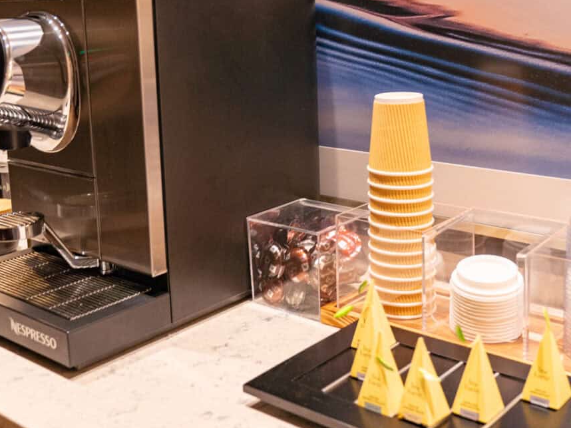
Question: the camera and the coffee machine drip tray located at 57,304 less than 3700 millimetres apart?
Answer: Yes.

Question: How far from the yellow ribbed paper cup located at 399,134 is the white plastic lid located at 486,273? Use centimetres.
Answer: 18.9

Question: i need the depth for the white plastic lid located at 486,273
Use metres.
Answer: 1.486

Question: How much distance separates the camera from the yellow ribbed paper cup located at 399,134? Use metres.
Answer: 1.560

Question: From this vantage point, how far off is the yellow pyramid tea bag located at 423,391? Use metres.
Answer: 1.304

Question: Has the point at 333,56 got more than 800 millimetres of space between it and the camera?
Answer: Yes.

